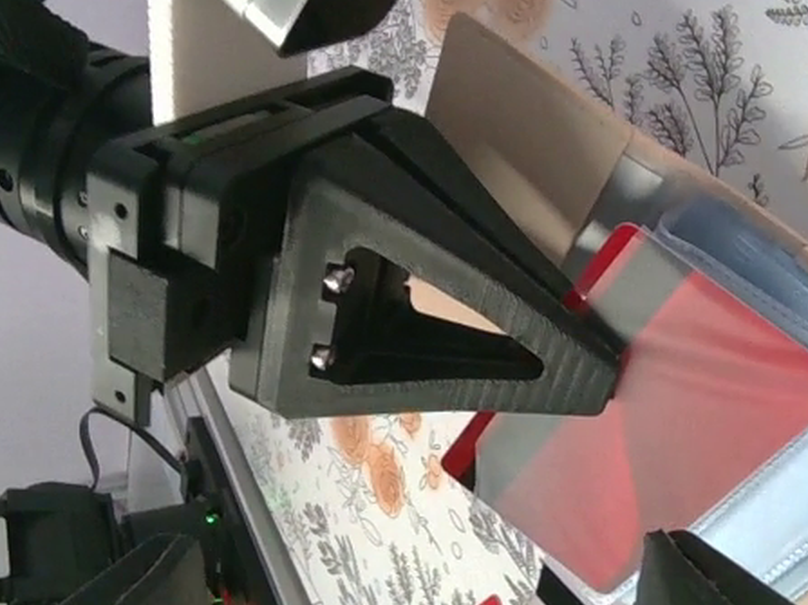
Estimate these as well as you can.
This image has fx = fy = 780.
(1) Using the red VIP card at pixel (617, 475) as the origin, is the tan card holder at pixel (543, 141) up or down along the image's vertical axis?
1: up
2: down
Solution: 1: up
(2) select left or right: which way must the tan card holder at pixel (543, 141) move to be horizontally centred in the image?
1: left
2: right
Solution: 1: left
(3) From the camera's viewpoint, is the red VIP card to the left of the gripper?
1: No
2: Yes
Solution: 1: No
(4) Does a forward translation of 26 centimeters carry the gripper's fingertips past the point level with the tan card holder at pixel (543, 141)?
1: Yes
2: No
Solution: 1: Yes
